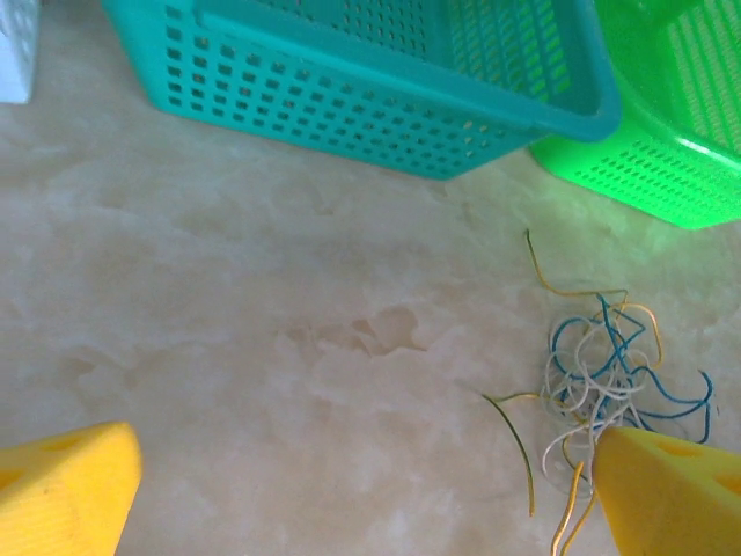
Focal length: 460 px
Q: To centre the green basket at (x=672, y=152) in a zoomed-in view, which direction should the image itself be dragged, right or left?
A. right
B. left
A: B. left
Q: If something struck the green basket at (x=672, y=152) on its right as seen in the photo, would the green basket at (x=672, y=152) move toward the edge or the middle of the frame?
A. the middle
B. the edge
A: A. the middle
